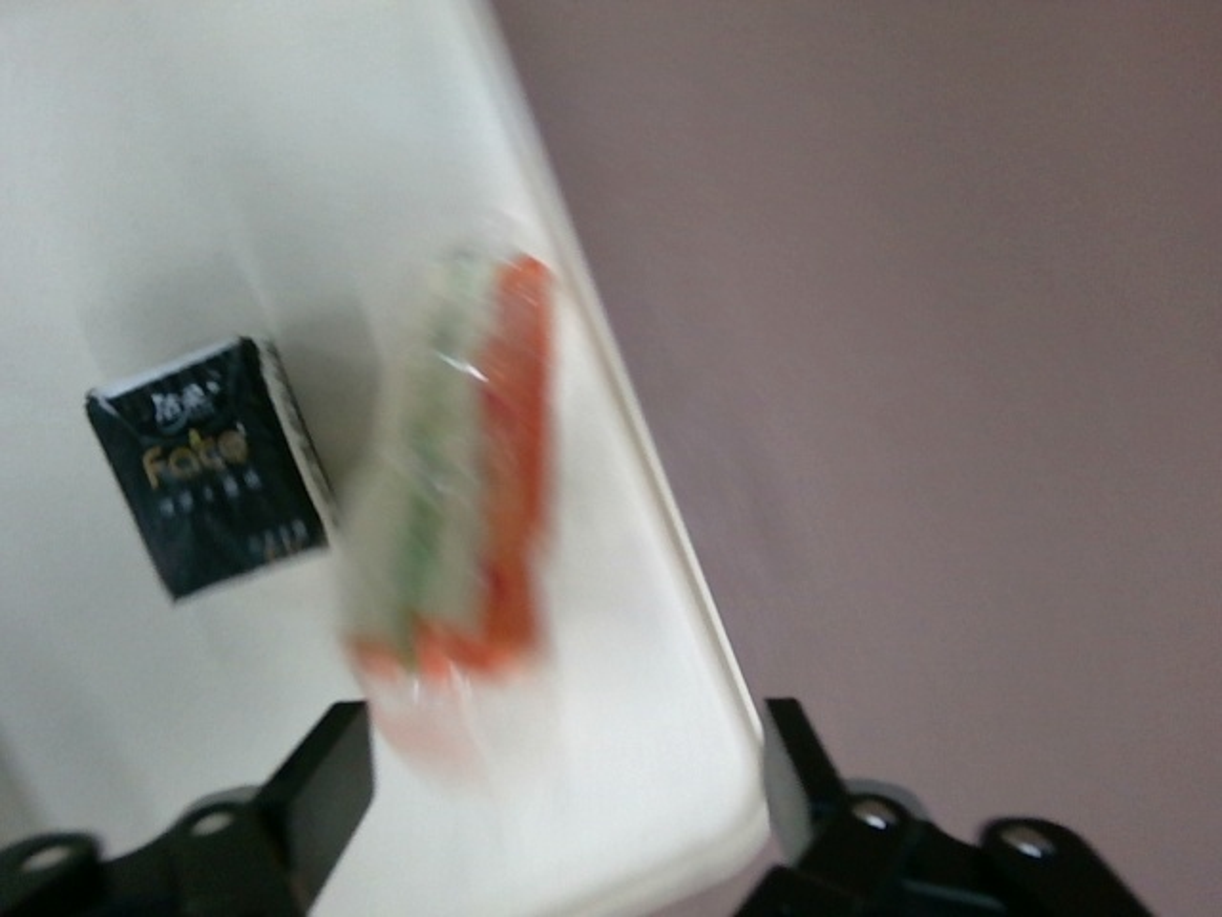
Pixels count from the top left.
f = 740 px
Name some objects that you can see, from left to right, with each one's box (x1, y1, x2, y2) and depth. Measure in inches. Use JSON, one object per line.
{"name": "white plastic tray", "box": [0, 0, 766, 917], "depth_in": 10.0}
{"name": "black tissue packet", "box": [86, 338, 328, 598], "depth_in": 9.2}
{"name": "plastic-wrapped vegetable stick pack", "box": [344, 252, 554, 734], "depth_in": 9.3}

